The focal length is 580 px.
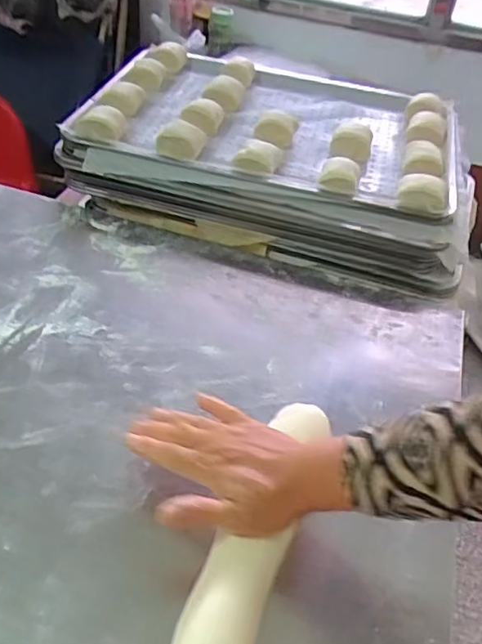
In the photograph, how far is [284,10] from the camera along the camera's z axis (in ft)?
6.73

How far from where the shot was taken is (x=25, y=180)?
5.829 ft

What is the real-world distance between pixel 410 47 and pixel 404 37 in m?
0.05

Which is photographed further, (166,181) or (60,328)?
(166,181)

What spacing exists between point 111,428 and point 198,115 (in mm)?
540

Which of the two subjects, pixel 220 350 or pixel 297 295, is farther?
pixel 297 295

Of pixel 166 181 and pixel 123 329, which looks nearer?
pixel 123 329

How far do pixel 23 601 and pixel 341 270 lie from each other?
57.5cm

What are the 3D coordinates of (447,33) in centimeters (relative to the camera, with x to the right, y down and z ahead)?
(63.9, -89.4, 178.7)

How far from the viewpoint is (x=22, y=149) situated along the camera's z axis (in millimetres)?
1744

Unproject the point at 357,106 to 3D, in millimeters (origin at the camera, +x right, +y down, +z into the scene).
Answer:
(211, -390, 1049)

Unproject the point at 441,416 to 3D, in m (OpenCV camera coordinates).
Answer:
(0.138, 0.065, 0.401)

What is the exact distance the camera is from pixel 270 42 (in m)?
2.25

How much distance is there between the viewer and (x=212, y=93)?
95.5cm

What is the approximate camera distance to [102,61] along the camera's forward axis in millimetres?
1966

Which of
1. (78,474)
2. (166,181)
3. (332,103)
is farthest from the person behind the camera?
(332,103)

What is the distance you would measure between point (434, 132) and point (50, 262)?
23.91 inches

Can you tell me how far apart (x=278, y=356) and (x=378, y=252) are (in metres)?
0.24

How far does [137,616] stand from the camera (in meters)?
0.45

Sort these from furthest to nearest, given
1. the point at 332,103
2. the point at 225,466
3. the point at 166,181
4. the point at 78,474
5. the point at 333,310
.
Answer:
the point at 332,103 > the point at 166,181 > the point at 333,310 > the point at 78,474 > the point at 225,466

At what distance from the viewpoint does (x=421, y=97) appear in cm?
99.4

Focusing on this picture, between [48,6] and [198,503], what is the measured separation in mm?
1893

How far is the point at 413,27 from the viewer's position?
72.55 inches
